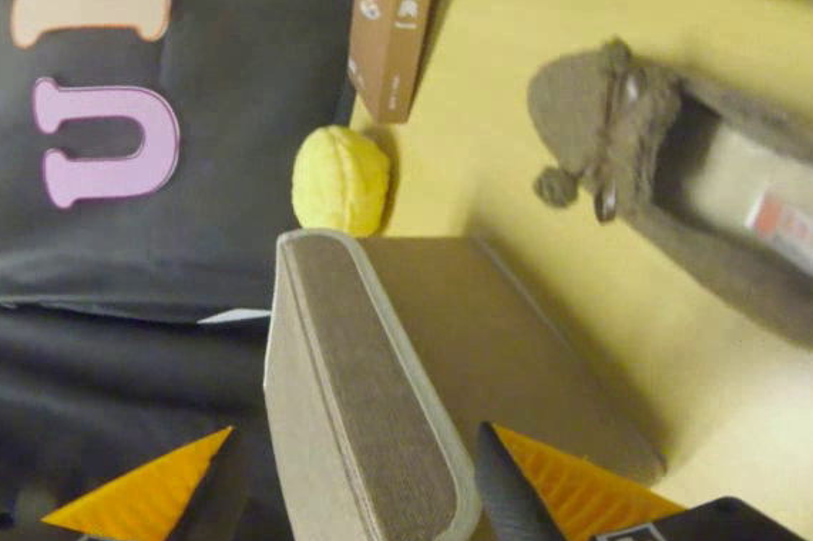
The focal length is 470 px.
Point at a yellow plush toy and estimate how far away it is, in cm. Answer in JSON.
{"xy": [338, 168], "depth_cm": 55.0}
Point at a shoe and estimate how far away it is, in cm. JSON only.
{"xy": [692, 164], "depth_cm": 15.2}
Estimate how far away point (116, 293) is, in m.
1.11
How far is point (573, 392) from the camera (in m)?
0.23
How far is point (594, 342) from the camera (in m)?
0.27
